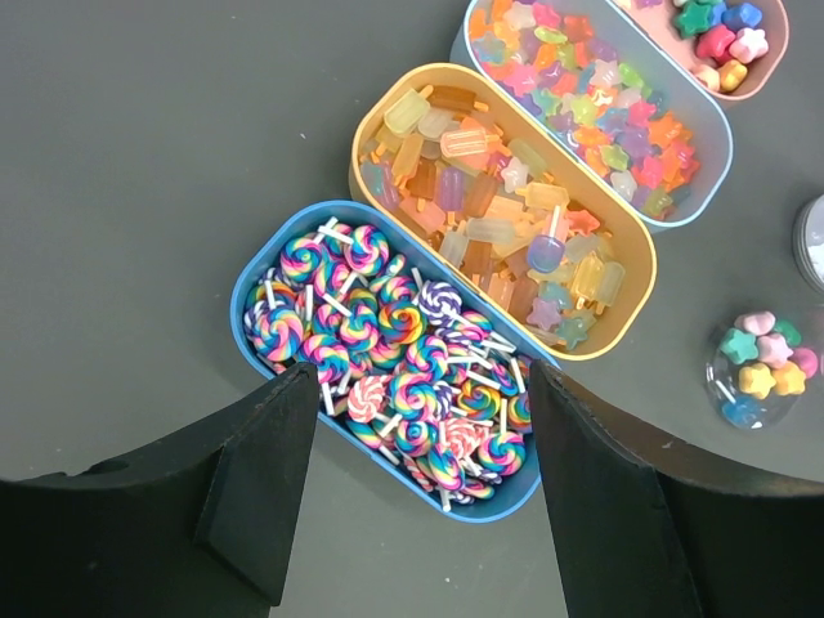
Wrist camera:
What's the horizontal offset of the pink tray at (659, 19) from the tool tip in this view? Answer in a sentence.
Lining my fingers up with the pink tray at (659, 19) takes a sideways move of 17 cm to the right.
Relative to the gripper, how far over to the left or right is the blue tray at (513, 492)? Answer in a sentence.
In the left-right direction, the blue tray at (513, 492) is displaced from the claw by 5 cm to the right.
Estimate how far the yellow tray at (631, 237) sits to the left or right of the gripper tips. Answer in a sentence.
With respect to the gripper tips, the lateral displacement of the yellow tray at (631, 237) is 13 cm to the right.
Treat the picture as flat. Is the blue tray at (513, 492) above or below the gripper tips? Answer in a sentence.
The blue tray at (513, 492) appears below the gripper tips in the picture.
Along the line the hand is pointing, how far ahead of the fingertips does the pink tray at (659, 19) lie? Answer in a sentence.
Along where the gripper points, the separation between its tips and the pink tray at (659, 19) is 32 cm.
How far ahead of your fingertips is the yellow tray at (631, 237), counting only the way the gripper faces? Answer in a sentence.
The forward distance from the fingertips along the approach axis to the yellow tray at (631, 237) is 15 cm.
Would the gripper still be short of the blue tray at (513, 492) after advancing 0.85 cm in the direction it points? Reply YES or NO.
YES
